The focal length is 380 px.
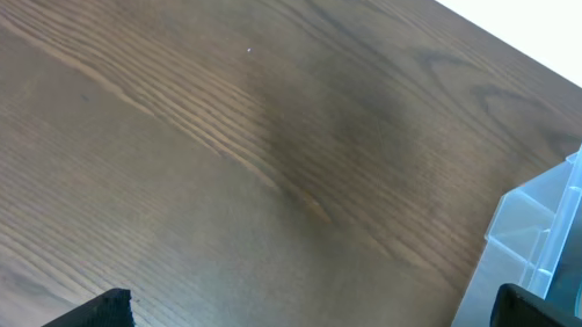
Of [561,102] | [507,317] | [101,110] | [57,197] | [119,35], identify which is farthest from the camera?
[561,102]

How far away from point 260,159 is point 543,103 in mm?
387

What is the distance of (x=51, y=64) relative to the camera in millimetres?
410

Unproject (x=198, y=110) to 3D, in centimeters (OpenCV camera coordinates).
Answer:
(-10.0, -5.7, 41.6)

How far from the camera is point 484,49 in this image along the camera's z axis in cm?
50.5

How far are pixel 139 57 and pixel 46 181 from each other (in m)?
0.162

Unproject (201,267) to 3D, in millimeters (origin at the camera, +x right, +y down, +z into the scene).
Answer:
(-87, 101, 366)

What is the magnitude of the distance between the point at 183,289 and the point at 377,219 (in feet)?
0.690

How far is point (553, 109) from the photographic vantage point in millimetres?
490

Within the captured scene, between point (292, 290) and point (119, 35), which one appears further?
point (119, 35)

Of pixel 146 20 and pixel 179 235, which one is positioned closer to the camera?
pixel 179 235

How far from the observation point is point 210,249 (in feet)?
1.222

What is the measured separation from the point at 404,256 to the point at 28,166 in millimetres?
390

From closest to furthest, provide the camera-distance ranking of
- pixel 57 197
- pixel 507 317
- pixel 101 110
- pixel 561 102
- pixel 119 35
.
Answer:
pixel 507 317 < pixel 57 197 < pixel 101 110 < pixel 119 35 < pixel 561 102

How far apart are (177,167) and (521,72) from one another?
1.515 ft

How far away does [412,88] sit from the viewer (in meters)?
0.467

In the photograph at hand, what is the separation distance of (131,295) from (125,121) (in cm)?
17.6

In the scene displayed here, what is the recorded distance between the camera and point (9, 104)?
0.389 m

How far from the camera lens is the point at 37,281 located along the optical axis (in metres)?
0.343

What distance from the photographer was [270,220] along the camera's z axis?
0.390 m

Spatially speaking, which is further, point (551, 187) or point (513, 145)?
point (513, 145)

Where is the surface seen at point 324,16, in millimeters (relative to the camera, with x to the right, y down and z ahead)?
(42, -186, 481)

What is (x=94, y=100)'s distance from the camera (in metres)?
0.404
